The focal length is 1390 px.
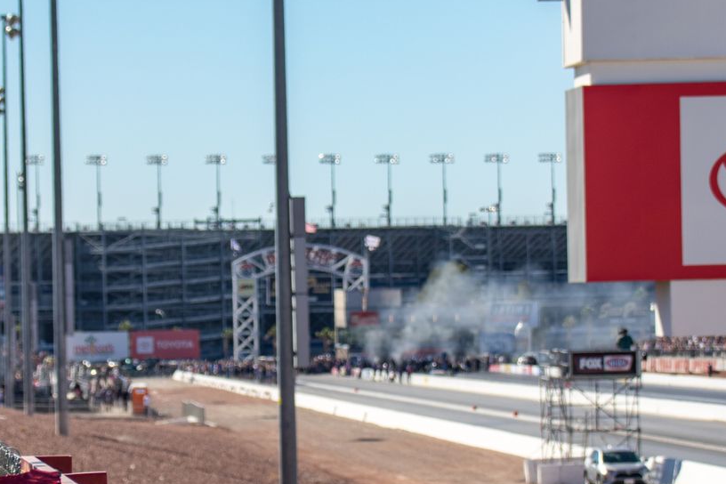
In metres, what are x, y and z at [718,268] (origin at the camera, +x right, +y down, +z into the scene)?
(3.35, 0.25, 13.45)

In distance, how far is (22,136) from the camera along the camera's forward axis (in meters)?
50.8

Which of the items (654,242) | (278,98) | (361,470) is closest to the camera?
(654,242)

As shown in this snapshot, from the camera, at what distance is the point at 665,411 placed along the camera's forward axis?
65.0m

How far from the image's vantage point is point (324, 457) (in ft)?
157

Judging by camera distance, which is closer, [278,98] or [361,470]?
[278,98]

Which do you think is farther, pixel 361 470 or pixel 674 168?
pixel 361 470

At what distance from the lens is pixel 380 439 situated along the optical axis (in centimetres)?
5624

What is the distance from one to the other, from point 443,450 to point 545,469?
38.5 ft

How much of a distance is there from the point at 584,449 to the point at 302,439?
1384 cm

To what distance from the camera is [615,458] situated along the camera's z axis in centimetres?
3887

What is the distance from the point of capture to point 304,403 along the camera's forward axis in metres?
79.0

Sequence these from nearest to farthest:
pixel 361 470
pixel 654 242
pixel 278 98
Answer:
pixel 654 242, pixel 278 98, pixel 361 470

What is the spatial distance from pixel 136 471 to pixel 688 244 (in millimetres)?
15052

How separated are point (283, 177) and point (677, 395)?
56.7m

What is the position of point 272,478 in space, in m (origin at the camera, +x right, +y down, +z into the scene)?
(-2.07, 5.42, 31.74)

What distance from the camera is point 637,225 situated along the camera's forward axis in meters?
13.5

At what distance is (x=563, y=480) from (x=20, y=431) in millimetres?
15799

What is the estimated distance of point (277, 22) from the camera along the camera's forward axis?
67.9 feet

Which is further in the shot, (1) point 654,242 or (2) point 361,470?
(2) point 361,470

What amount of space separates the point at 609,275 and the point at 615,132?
4.48 feet

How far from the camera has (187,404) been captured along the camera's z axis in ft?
206

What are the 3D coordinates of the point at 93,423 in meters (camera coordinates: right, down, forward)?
(-9.46, 6.37, 48.38)
